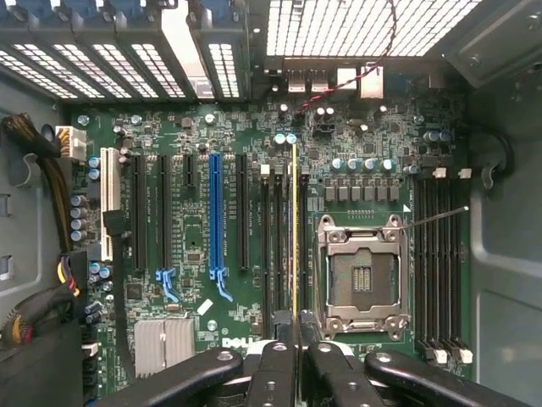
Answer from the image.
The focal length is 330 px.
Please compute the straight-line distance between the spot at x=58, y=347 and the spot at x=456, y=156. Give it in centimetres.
Straight line: 32.9 cm.
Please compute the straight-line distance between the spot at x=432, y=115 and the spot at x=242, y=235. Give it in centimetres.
Straight line: 18.6 cm.
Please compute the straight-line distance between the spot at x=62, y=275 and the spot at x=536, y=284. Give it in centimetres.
Straight line: 32.1 cm.
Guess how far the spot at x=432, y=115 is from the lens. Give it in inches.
About 10.9 in.
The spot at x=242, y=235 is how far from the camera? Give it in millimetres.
About 265 mm.
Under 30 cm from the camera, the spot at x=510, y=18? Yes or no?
yes
